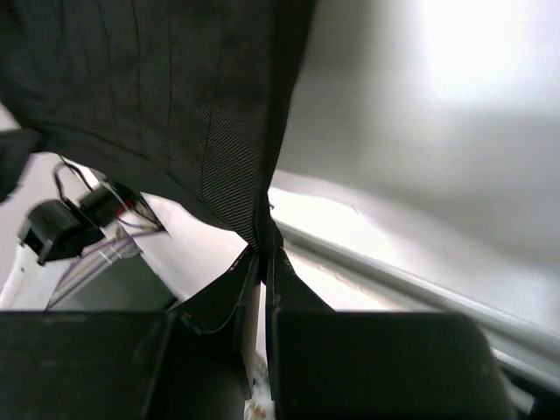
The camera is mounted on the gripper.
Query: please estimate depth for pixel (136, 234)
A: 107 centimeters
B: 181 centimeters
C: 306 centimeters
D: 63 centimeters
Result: D
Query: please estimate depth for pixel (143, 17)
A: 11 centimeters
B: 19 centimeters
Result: B
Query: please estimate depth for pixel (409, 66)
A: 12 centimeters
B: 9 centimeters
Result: A
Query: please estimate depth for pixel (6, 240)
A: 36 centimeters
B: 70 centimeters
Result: B
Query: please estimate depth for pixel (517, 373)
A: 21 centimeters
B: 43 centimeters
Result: A
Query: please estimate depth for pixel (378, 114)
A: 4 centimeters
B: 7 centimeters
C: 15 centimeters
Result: C
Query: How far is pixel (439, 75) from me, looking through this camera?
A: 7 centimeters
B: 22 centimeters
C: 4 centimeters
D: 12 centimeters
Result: D
